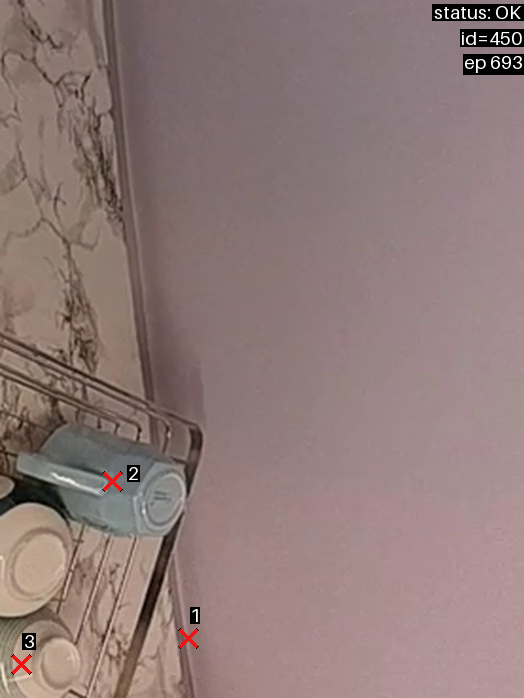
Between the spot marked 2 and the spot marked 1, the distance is 400 mm.
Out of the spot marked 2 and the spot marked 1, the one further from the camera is the spot marked 1.
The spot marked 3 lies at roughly 432 mm from the camera.
